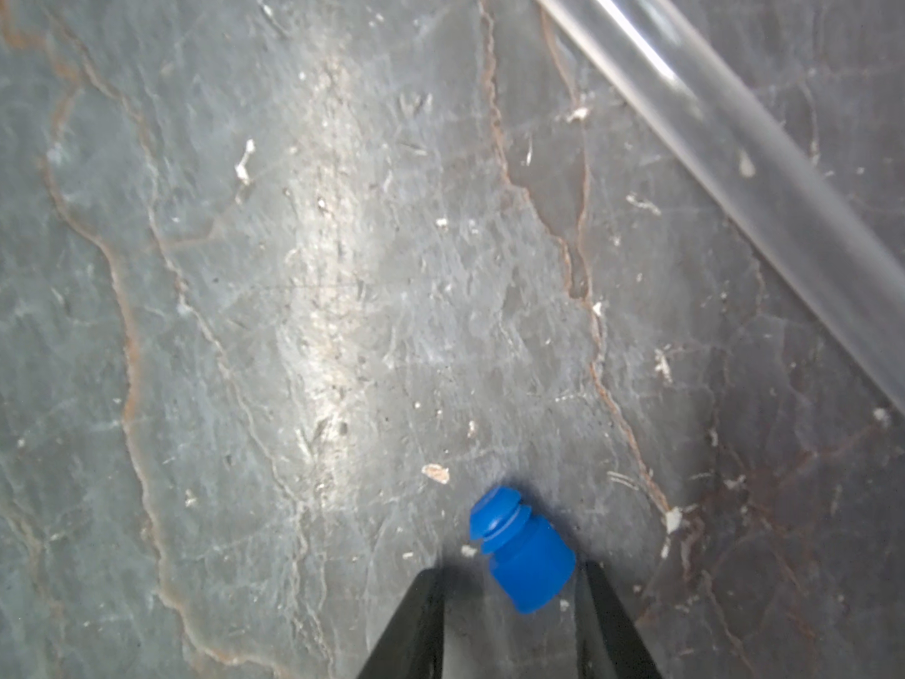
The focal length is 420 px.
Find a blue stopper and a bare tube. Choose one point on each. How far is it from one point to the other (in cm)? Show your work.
Blue stopper: at (531, 564), depth ≈ 9.0 cm
Bare tube: at (635, 37), depth ≈ 8.3 cm
Gap across the image ≈ 10.3 cm
Depth gap = 9.0 - 8.3 = 0.7 cm
Total distance = √(gap across the image² + depth gap²) = √(10.3² + 0.7²) = 10.3 cm
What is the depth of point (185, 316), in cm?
9.5
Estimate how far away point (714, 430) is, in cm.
9.3
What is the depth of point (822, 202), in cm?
8.6
